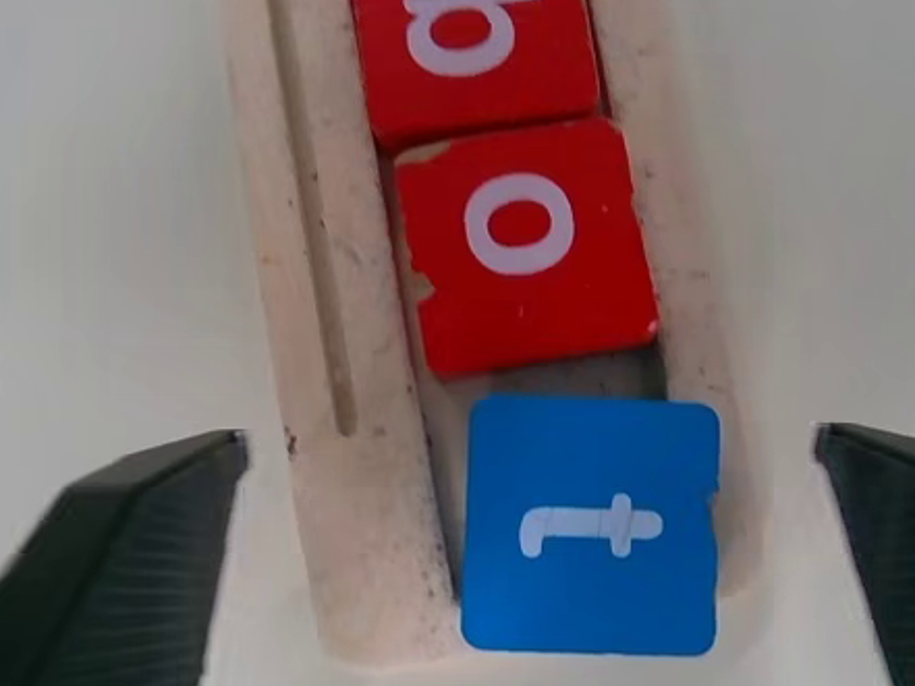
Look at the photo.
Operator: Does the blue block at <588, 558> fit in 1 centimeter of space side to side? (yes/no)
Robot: No.
